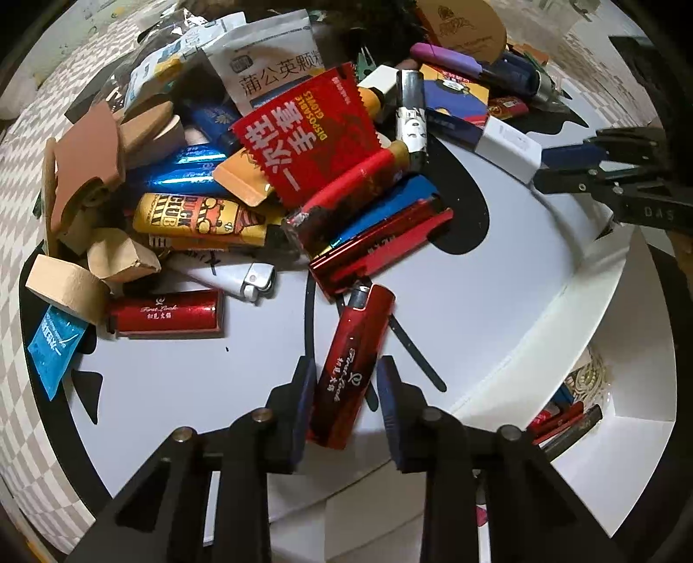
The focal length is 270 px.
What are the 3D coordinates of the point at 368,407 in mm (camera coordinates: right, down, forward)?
(12, 55, 123)

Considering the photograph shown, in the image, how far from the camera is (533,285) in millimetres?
138

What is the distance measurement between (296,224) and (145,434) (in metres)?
0.144

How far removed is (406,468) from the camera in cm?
6.1

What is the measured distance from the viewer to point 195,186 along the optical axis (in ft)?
0.353

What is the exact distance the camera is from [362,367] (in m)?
0.119

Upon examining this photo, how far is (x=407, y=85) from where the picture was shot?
0.127m

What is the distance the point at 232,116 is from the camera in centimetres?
11.6

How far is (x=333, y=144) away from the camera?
0.108 meters

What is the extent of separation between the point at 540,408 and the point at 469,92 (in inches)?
8.13

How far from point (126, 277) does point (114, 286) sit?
2.5cm

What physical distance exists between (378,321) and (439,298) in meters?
0.038

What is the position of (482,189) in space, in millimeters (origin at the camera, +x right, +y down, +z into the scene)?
(90, -69, 146)

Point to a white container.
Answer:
(607,416)

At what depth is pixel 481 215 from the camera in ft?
0.466

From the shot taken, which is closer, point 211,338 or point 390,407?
point 390,407

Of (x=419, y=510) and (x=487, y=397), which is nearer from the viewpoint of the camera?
(x=419, y=510)

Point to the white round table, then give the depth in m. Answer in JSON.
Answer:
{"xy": [498, 277], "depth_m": 0.136}

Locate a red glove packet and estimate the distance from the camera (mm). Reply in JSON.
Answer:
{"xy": [312, 139], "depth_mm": 101}

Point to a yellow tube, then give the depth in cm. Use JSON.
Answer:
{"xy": [199, 221], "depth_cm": 10.4}

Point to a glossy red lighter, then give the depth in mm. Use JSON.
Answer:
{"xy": [351, 368], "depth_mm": 117}

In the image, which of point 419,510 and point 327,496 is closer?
point 419,510
